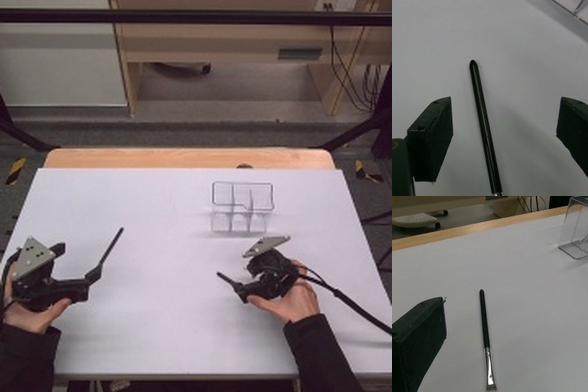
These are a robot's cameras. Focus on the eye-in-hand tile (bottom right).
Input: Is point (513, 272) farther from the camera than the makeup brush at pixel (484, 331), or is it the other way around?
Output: Point (513, 272) lies farther out.
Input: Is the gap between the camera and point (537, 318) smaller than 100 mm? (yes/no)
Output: No.
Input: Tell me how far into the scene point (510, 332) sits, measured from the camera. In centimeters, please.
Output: Point (510, 332) sits about 22.4 cm away.
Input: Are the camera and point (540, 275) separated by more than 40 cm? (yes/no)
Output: No.
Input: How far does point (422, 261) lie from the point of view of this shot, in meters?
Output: Depth: 0.342 m.
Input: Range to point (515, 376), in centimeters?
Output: I'd estimate 18.4 cm.
